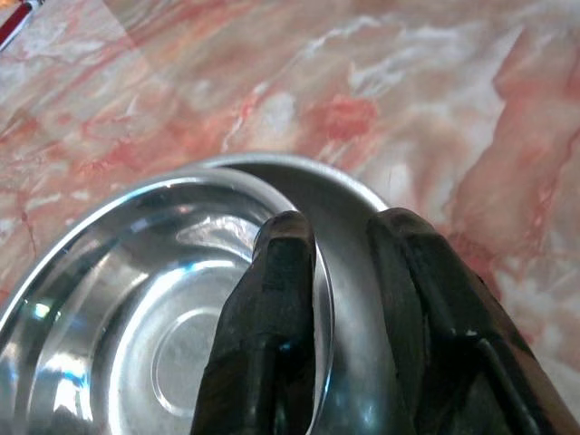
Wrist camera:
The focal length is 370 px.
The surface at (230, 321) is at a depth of 0.061 meters.
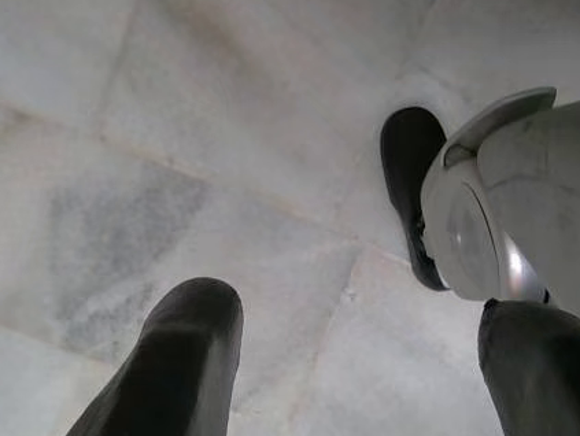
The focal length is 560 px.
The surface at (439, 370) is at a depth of 0.620 meters.
